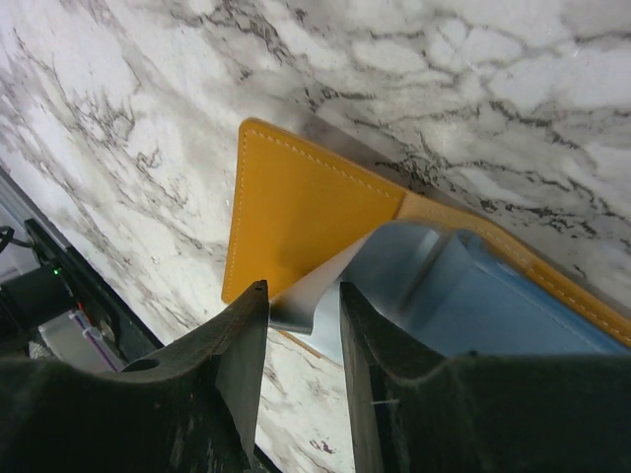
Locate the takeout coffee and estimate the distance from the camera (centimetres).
This image doesn't seem to have a takeout coffee in it.
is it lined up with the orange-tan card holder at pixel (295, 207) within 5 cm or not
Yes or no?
yes
